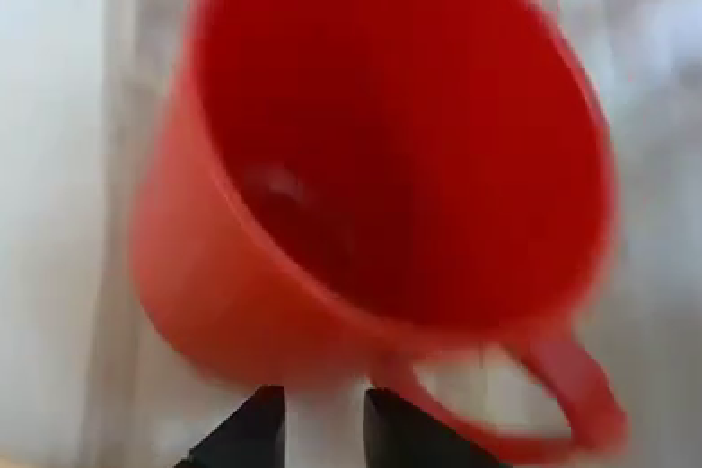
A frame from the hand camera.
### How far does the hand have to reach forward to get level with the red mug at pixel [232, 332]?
Roughly 0.6 inches ahead of the tips.

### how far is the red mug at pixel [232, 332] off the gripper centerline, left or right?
0.7 inches left, more or less.

